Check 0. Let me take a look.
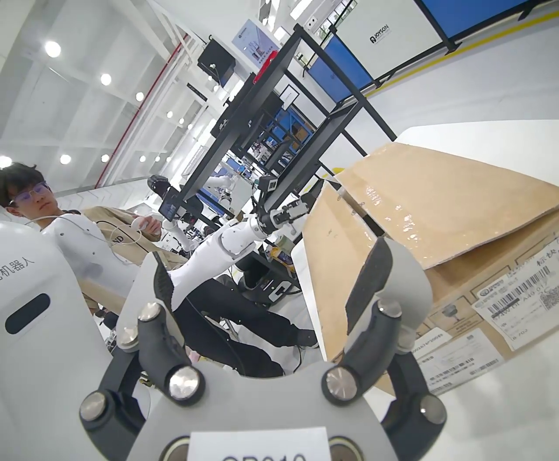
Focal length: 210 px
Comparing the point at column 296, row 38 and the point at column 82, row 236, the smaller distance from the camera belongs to the point at column 82, row 236.
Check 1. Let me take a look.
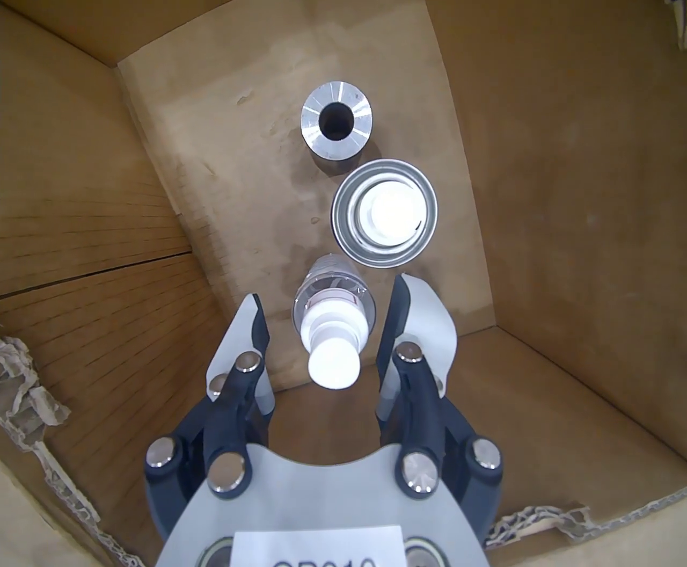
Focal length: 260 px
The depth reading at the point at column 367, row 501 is 6 centimeters.
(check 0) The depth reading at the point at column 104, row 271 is 48 centimeters.
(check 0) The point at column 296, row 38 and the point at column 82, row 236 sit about 87 centimeters from each other.
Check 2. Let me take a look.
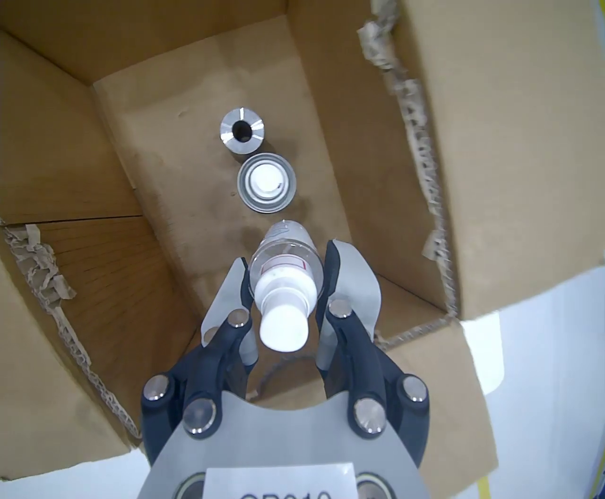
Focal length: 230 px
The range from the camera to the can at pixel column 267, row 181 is 17 centimeters.
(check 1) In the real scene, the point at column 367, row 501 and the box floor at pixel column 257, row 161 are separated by 21 centimeters, point to point.
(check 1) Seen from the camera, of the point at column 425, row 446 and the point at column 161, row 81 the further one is the point at column 161, row 81.
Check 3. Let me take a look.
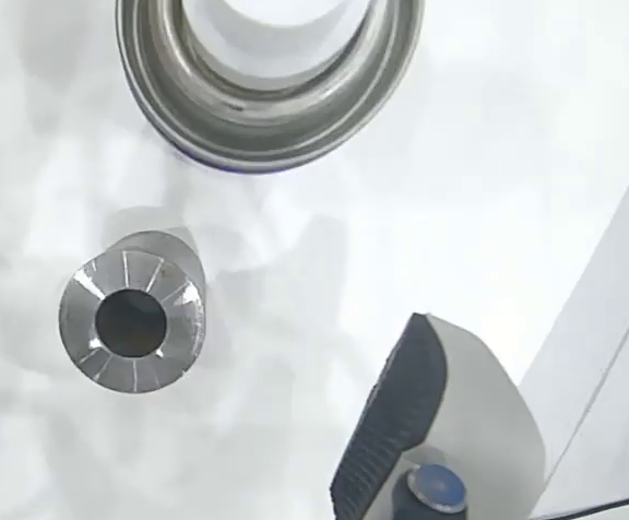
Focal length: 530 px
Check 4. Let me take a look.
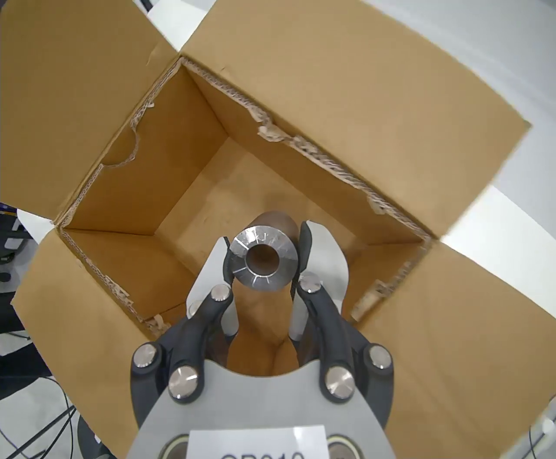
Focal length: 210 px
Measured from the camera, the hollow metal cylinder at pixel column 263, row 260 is 12 centimeters away.
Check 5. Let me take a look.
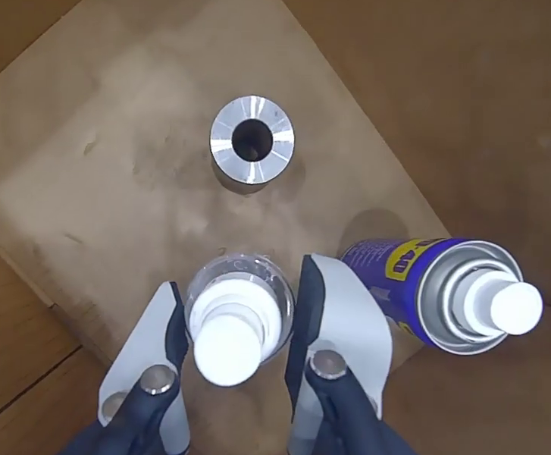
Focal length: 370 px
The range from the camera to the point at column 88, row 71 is 22 centimeters.
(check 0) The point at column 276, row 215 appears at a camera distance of 55 centimeters.
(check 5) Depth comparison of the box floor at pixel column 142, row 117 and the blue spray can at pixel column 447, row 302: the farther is the box floor.
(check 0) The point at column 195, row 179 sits 82 centimeters from the camera.
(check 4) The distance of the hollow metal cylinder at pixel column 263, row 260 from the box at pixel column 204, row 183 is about 29 centimeters.
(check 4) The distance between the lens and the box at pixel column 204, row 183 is 37 centimeters.
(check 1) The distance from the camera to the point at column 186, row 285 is 20 centimeters.
